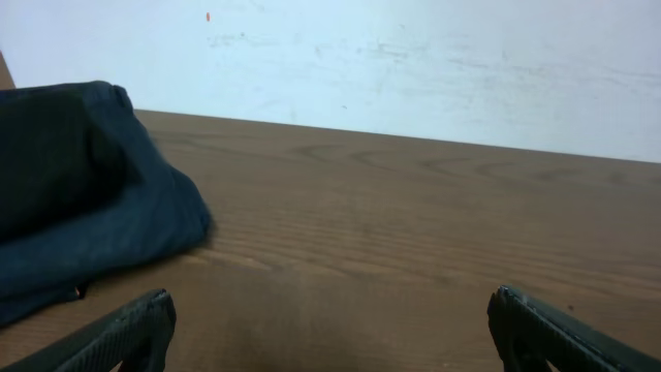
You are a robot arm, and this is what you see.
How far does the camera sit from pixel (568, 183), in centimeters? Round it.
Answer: The depth of pixel (568, 183) is 54 centimeters.
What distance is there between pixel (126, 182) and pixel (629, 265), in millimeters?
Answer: The real-world distance between pixel (126, 182) and pixel (629, 265) is approximately 533 millimeters.
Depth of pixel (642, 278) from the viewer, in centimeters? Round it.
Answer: The depth of pixel (642, 278) is 36 centimeters.
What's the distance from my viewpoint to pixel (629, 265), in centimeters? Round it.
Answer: Pixel (629, 265) sits 38 centimeters from the camera.
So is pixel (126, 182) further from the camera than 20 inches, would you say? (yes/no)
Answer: no
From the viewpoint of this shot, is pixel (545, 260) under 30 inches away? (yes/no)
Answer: yes
